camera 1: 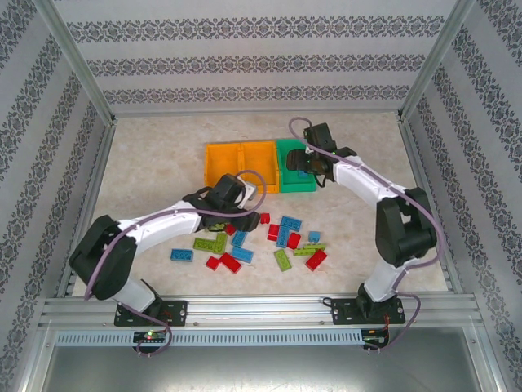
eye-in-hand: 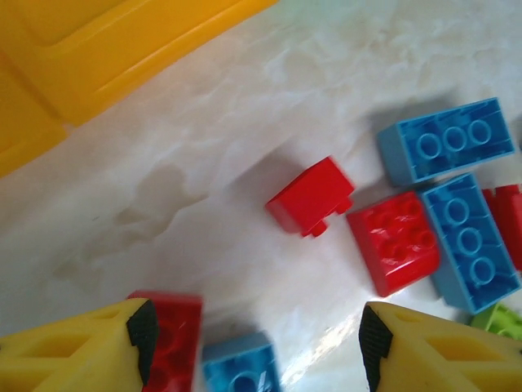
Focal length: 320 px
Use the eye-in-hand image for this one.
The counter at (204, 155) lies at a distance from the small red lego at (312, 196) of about 6 cm.
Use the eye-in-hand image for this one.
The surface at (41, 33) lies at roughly 11 cm from the camera.
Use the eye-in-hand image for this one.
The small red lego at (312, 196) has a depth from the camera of 14 cm.
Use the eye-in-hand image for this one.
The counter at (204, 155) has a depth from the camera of 17 cm.
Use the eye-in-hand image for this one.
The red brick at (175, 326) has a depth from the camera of 13 cm.
